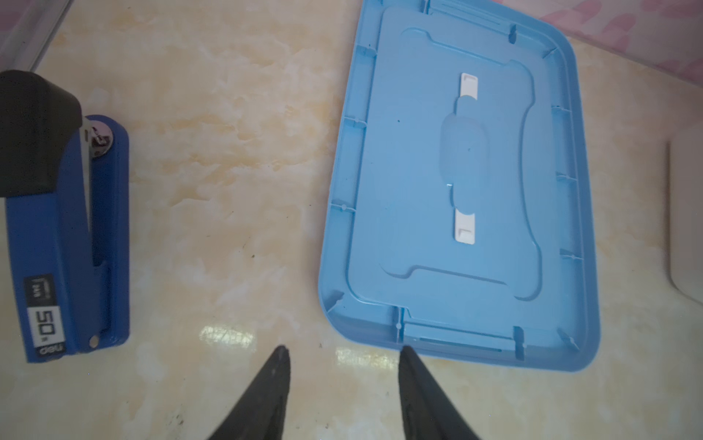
From the camera's view, does the blue lid sit to the right or to the left of the stapler?

right

Would getting the stapler to the blue lid involve moving it closer to the camera or farther from the camera?

farther

